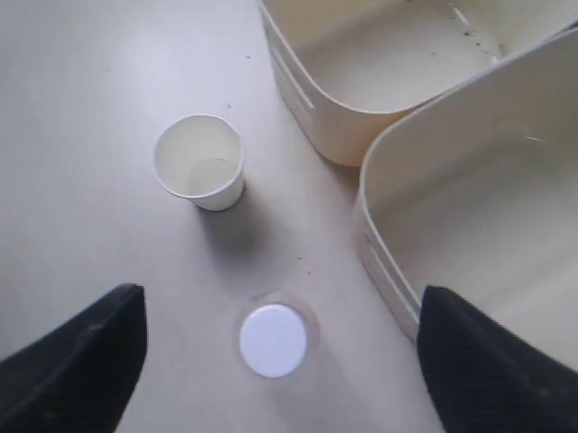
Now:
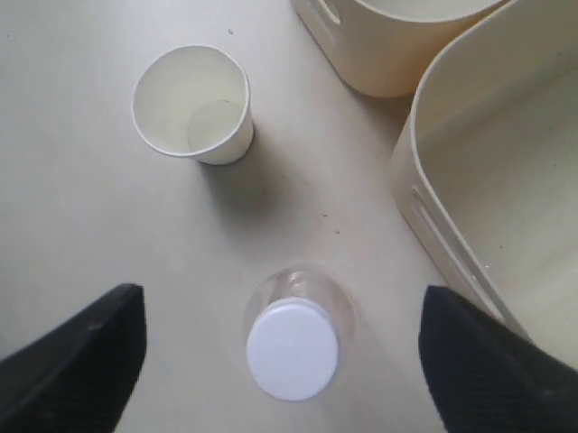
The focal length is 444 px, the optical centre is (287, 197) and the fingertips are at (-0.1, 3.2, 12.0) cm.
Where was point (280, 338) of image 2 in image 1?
[265, 329]
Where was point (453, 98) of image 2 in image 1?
[399, 172]
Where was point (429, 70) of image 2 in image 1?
[374, 146]
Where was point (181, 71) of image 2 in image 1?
[191, 133]
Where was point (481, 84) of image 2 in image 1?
[420, 163]
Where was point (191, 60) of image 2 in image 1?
[200, 126]
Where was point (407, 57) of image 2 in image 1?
[363, 136]
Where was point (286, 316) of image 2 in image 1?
[270, 314]
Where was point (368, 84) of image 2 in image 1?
[336, 155]
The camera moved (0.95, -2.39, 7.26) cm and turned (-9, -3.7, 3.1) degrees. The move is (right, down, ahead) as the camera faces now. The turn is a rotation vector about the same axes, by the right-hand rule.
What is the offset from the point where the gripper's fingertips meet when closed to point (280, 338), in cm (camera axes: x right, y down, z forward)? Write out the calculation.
Match in image 1: (265, 329)
Lens distortion: small
Without the rotation = (265, 329) rotated by (9, 3.7, -3.1) degrees = (299, 256)
Shift in y = 256 - 338 = -82 px
Pixels from centre = 256 - 197 = 59 px
Depth = (focal length * move down - pixels from centre * move ahead) / shift = (444 * (-2.39) - 59 * 7.26) / (-82) = (-1061.16 - 428.34) / (-82) = -1489.5 / (-82) = 18.2 cm
Right of the camera = (x - centre x) * depth / focal length = (280 - 287) * 18.2 / 444 = -0.3 cm
Down from the camera = (y - centre y) * depth / focal length = (338 - 197) * 18.2 / 444 = 5.8 cm
Offset = (right, down, depth) - fingertips = (-0.3, 5.8, 18.2) - (-0.1, 3.2, 12.0) = (-0.2, 2.6, 6.2) cm
If I closed now, would that point be between the fingertips? no
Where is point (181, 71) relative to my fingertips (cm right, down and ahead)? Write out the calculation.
Match in image 1: (191, 133)
Lens distortion: small
Without the rotation = (191, 133) rotated by (9, 3.7, -3.1) degrees = (213, 66)
Shift in x = 213 - 181 = 32 px
Pixels from centre = 213 - 287 = -74 px
Depth = (focal length * move right - pixels from centre * move ahead) / shift = (444 * 0.95 - (-74) * 7.26) / 32 = (421.8 - (-537.24)) / 32 = 959.04 / 32 = 30.0 cm
Right of the camera = (x - centre x) * depth / focal length = (181 - 287) * 30.0 / 444 = -7.2 cm
Down from the camera = (y - centre y) * depth / focal length = (71 - 197) * 30.0 / 444 = -8.5 cm
Offset = (right, down, depth) - fingertips = (-7.2, -8.5, 30.0) - (-0.1, 3.2, 12.0) = (-7.1, -11.7, 18.0) cm
If I closed now, would that point be between the fingertips? no
